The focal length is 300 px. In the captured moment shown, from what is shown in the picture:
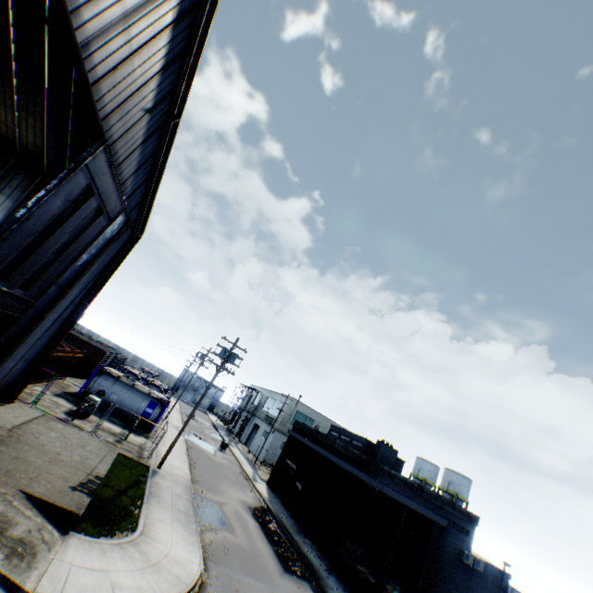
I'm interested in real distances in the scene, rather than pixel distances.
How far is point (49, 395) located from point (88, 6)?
24.4 m

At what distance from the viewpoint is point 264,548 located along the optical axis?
17062 mm

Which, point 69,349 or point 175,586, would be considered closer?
point 175,586

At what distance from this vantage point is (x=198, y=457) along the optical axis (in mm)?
28438

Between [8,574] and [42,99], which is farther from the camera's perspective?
[42,99]

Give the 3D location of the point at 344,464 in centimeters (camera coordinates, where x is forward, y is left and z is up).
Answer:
(2156, -347, -1223)

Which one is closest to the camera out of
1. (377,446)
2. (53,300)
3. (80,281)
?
(53,300)

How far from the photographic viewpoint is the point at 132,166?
41.1ft

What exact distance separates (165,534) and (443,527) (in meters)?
17.5

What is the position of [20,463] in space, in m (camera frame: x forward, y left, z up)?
(10.99, 10.22, -6.20)

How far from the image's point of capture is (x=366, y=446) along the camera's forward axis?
28.1m

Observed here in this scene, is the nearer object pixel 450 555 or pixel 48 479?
pixel 48 479

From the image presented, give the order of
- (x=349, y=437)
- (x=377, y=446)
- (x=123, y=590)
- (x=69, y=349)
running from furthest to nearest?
(x=349, y=437) → (x=377, y=446) → (x=69, y=349) → (x=123, y=590)

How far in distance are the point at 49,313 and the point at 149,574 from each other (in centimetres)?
1154

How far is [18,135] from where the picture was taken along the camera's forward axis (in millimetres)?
15195

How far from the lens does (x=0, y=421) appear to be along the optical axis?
13164 millimetres

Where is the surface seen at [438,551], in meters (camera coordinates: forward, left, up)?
(19.09, -9.16, -16.44)

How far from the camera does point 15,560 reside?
24.9 feet

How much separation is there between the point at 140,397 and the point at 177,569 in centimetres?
1839

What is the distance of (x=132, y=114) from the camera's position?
1038cm

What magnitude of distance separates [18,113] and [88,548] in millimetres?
19060

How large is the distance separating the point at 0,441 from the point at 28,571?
638 cm

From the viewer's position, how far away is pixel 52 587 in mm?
7648
